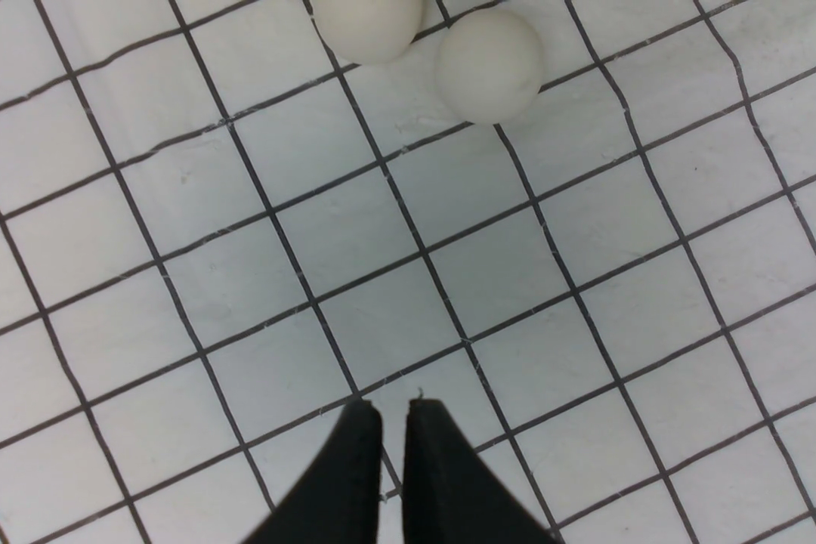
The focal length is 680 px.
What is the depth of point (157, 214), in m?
0.261
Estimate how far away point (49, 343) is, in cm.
25.7
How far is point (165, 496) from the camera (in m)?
0.256
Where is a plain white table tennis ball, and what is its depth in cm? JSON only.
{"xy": [489, 69], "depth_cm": 23.9}
